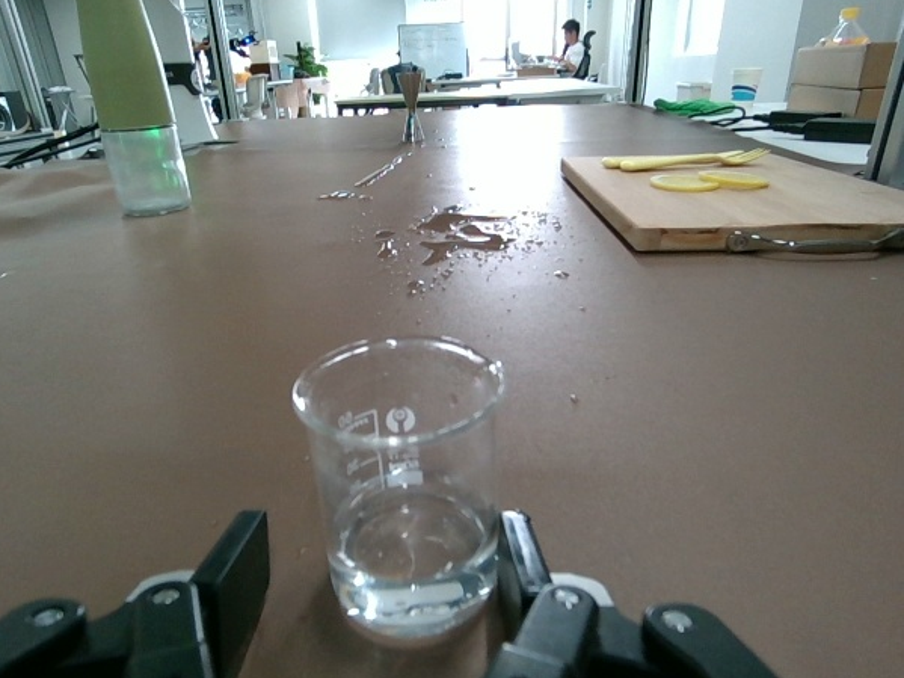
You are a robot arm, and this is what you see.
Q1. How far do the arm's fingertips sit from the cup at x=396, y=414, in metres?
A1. 0.035m

